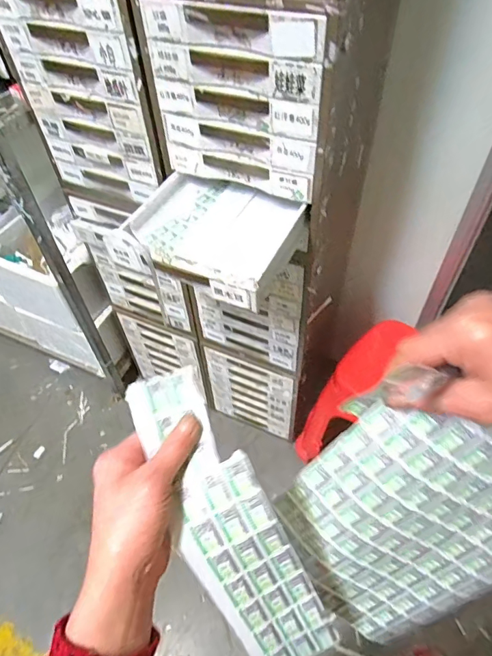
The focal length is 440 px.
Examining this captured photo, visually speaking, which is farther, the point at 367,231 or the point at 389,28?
the point at 367,231

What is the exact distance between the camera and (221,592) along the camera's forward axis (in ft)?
1.082

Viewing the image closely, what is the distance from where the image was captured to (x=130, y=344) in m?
1.381

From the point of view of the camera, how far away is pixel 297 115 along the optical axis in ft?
1.997

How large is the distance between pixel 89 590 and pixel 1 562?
48.26 inches

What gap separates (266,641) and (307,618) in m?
0.037

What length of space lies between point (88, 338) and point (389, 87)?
0.988 metres

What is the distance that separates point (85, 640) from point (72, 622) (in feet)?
0.047

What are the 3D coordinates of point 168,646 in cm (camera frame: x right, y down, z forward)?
(-19.1, 78.1, 107.7)

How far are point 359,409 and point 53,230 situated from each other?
45.98 inches

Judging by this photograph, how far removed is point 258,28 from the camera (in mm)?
552

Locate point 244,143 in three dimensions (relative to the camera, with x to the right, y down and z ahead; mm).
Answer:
(-3, -288, 684)

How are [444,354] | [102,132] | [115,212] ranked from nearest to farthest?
1. [444,354]
2. [102,132]
3. [115,212]

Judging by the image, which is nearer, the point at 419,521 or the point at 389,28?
the point at 419,521

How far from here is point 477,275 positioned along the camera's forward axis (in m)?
1.886

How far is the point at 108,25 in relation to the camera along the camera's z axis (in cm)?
63.8

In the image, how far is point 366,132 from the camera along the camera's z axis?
87.3 cm

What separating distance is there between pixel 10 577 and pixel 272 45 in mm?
1425

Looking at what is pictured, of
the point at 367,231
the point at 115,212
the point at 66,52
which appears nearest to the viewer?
the point at 66,52

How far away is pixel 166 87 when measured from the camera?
0.671 meters

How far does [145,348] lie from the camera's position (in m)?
1.350

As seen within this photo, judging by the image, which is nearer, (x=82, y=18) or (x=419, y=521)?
(x=419, y=521)

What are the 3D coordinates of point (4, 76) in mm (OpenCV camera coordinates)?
(-489, -510, 889)
